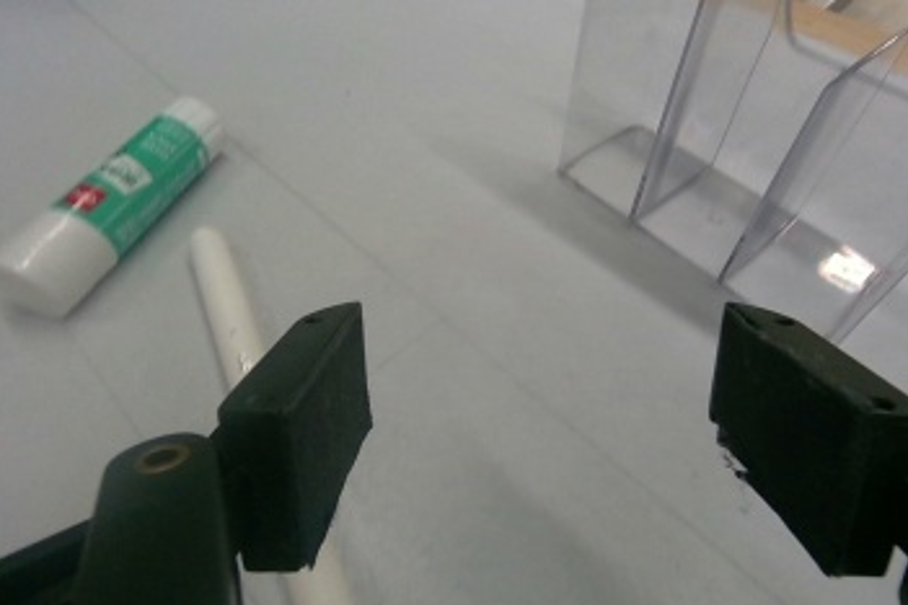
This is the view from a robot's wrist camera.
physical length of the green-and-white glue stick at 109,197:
3.9 inches
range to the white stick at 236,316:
6.9 inches
